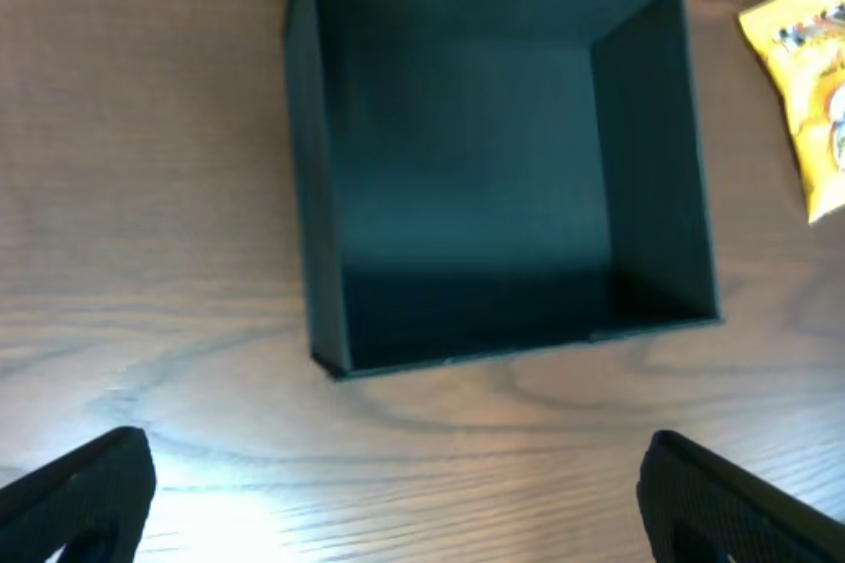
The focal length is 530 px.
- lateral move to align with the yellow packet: 29 cm right
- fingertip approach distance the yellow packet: 32 cm
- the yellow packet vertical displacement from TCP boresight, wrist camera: 6 cm up
